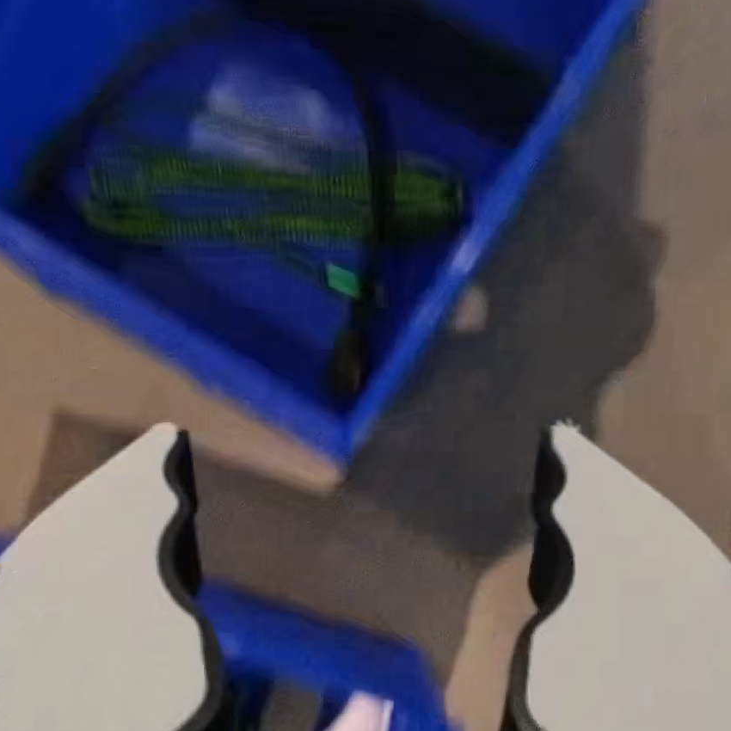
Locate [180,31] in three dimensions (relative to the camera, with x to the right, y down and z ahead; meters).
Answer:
(-0.080, -0.139, 0.327)

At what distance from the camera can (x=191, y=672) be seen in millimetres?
71

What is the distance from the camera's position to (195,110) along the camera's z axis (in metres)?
0.33

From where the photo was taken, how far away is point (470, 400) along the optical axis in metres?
0.31

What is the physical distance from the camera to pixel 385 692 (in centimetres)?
21.7

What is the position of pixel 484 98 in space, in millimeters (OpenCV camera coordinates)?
(45, -96, 281)

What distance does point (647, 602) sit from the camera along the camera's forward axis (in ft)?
0.27

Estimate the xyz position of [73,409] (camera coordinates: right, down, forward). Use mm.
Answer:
(-139, 24, 329)

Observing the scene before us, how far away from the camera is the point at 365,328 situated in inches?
11.94

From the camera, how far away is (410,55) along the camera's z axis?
286mm

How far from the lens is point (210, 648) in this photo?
0.07 m

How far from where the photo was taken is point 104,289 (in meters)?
0.28
